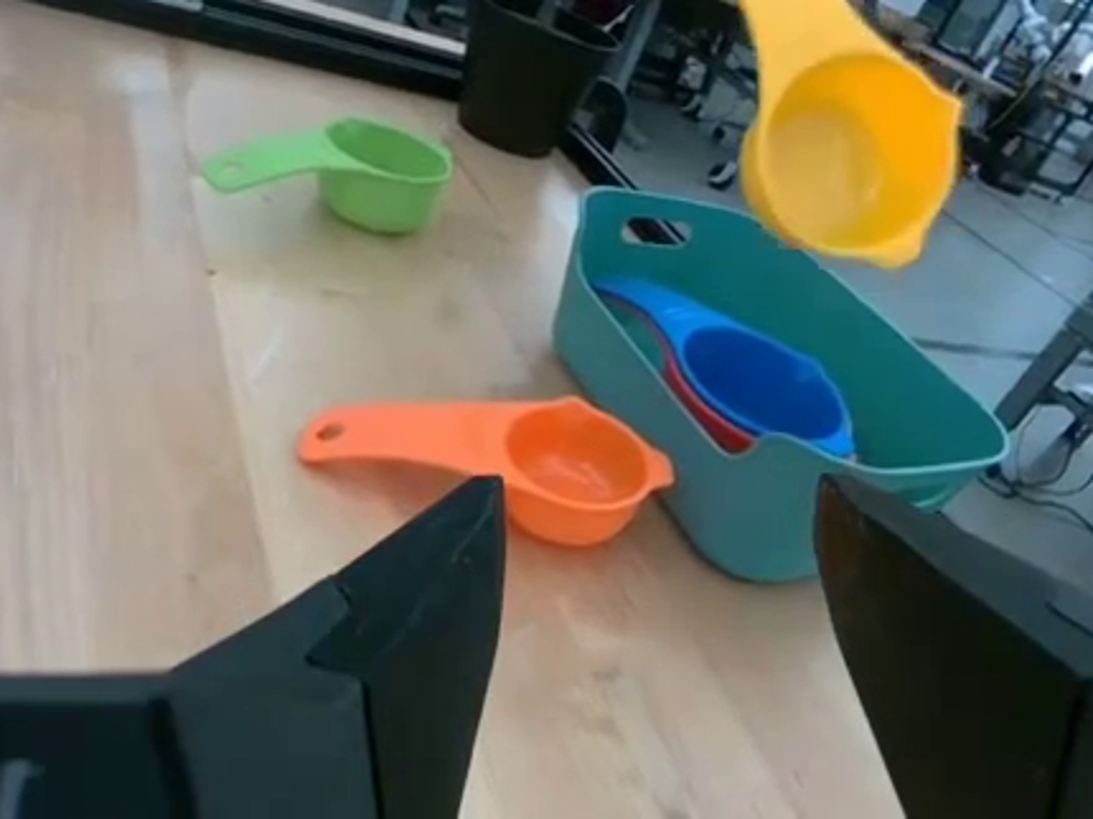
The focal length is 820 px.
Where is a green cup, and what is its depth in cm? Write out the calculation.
Location: (362, 169)
Edge pixels: (245, 143), (439, 194)
Size in the image = √((439 - 245)² + (194 - 143)²) = 201 px
Physical size ≈ 10.0 cm
Distance from the camera = focal length × physical size / size in the image = 820 × 10.0 / 201 = 40.8 cm
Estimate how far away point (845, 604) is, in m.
0.10
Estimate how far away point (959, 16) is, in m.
4.56
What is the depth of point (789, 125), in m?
0.32
